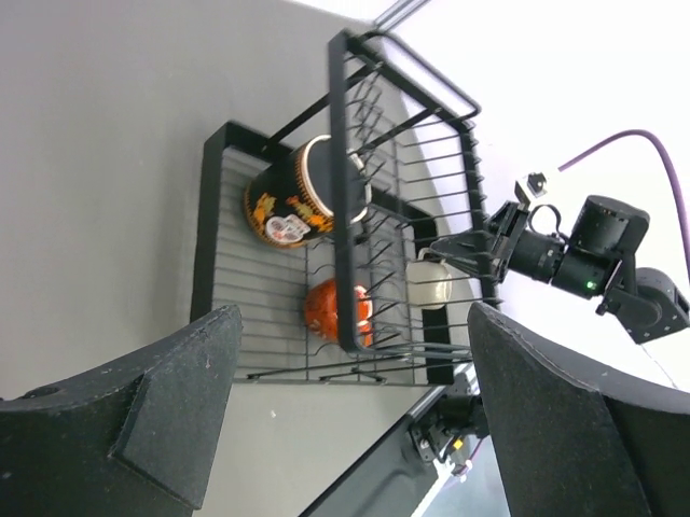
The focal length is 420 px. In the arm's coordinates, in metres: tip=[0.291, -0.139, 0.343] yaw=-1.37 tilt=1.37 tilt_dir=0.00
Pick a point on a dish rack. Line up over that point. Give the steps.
Dish rack: at (276, 338)
Spot straight below the gripper: (94, 390)
Offset right in the picture ~ 0.176 m
Offset up in the picture ~ 0.074 m
Picture right, in the arm's axes = (cos(yaw), sin(yaw)) = (cos(-1.37), sin(-1.37)) = (0.199, -0.980)
Picture up, in the arm's axes = (-sin(yaw), cos(yaw)) = (0.980, 0.199)
Move = offset right * picture right + offset up * picture up = 0.176 * (0.199, -0.980) + 0.074 * (0.980, 0.199) = (0.108, -0.158) m
Goal = tip + move = (0.291, -0.139) + (0.108, -0.158) = (0.399, -0.297) m
Length of the move = sqrt(0.108**2 + (-0.158)**2) = 0.191 m
Lined up to begin with (within 0.02 m)? 0.191 >= 0.02, so no
